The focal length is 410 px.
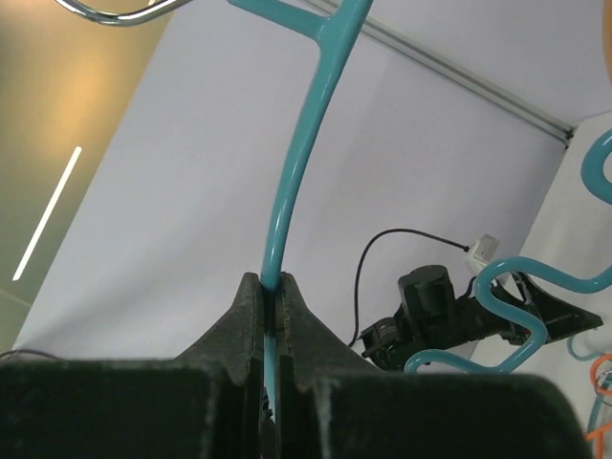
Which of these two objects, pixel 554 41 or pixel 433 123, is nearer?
pixel 554 41

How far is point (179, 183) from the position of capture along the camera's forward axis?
92.5cm

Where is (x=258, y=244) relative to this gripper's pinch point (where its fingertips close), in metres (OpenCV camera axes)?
(-0.099, 0.017, 0.804)

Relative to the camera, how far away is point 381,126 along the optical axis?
0.986m

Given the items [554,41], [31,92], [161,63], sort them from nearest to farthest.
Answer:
[554,41]
[161,63]
[31,92]

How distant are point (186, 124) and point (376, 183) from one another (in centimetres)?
46.0

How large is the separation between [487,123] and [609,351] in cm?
57.5

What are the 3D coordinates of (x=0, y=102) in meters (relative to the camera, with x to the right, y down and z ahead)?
(-0.992, -0.412, 1.257)

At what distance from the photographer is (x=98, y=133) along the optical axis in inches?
51.24

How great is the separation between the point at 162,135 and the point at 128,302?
15.36 inches

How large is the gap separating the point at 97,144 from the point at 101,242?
55.2cm

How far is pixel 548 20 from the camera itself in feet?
2.413

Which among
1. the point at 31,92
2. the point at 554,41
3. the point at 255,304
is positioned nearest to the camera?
the point at 255,304

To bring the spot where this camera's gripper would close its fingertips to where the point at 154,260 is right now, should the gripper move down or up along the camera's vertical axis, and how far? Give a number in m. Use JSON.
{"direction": "down", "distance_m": 0.054}

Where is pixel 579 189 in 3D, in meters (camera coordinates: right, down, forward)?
(0.561, -0.082, 0.883)

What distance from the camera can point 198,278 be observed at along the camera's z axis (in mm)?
935

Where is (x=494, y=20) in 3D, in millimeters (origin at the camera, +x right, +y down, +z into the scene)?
(351, -391, 791)

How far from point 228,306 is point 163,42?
62.2cm

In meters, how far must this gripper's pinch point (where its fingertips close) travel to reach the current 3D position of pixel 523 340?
0.547

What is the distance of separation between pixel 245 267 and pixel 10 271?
2.942 ft

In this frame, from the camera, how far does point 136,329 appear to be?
918mm

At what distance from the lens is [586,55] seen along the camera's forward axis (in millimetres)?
777

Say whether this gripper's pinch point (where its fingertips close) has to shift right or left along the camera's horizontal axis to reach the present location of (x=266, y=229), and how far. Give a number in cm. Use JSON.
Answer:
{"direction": "left", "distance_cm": 8.1}

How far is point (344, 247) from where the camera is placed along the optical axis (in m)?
0.980

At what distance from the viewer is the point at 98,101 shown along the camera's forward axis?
128.9 cm

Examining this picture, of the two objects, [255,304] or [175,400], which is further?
[255,304]

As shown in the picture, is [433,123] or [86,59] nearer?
[433,123]
